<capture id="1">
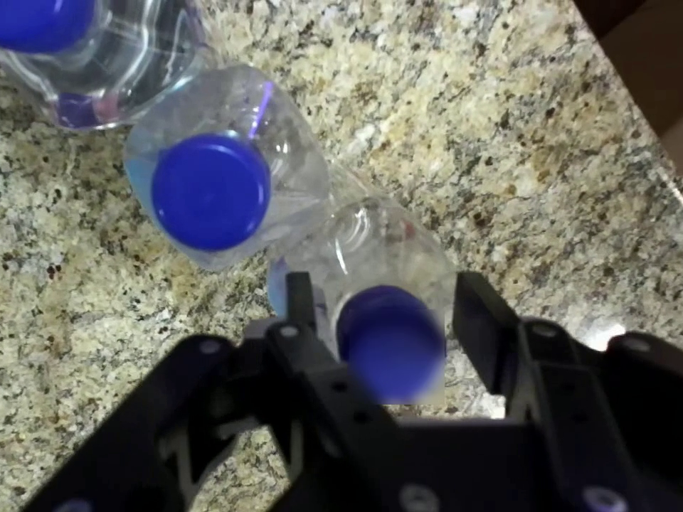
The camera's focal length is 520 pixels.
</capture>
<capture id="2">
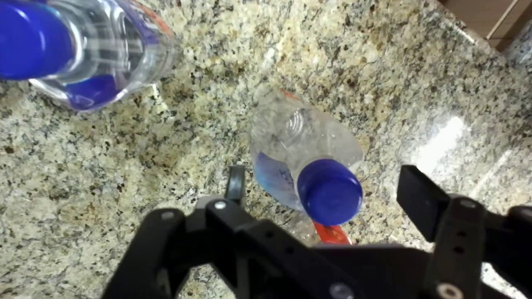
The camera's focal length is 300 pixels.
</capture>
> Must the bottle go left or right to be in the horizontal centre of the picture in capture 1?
Right.
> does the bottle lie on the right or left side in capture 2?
Left.
